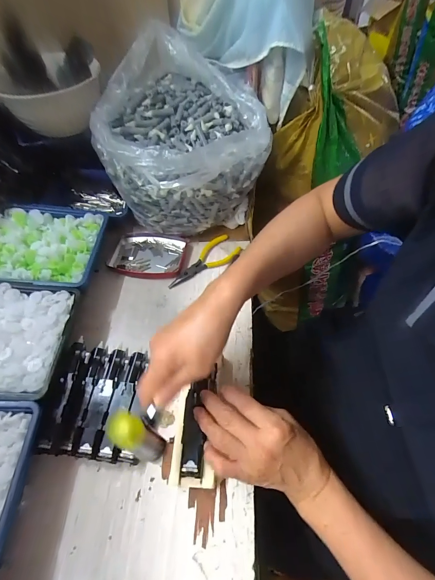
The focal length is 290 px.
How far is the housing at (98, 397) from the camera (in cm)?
34.4
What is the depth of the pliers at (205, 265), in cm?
45.2
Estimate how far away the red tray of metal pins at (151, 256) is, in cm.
46.5
